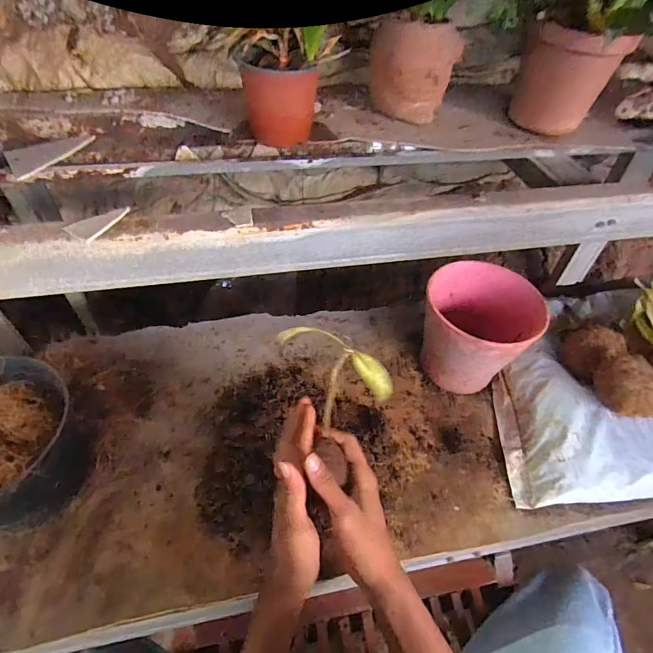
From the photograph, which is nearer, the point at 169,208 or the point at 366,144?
the point at 366,144

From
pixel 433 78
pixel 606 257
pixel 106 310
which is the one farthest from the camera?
pixel 606 257

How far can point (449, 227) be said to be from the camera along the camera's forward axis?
518 millimetres

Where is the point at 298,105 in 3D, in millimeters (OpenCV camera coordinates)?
(-38, -301, 552)

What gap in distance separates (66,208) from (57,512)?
0.692 metres

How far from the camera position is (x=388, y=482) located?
1.678 ft

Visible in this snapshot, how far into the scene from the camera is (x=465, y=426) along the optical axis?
57.7 centimetres

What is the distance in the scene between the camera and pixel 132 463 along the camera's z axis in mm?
507

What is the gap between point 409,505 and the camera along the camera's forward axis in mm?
500

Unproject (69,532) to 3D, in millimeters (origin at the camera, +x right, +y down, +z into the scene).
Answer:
(-288, 230, 454)

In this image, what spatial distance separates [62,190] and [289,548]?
2.997ft

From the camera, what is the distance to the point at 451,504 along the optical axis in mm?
504

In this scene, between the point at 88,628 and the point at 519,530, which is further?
the point at 519,530

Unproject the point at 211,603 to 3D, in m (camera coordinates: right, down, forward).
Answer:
(-0.120, 0.290, 0.424)

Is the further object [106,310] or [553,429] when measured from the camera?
[106,310]

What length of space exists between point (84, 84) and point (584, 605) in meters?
1.111

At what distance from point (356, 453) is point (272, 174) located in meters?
0.710

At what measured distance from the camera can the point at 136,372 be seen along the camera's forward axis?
23.09 inches

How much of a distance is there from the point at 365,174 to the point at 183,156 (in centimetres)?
47.0

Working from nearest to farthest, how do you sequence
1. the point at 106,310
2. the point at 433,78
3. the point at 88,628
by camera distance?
the point at 88,628 < the point at 433,78 < the point at 106,310

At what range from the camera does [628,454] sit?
0.520 m

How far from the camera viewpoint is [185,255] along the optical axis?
46.8cm

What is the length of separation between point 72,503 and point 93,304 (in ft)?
2.580
